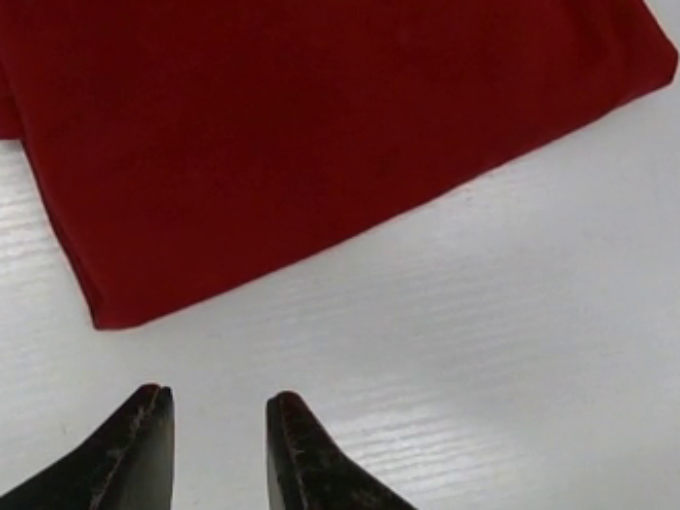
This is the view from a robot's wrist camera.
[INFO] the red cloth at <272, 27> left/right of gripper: right
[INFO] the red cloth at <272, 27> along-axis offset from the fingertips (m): 0.171
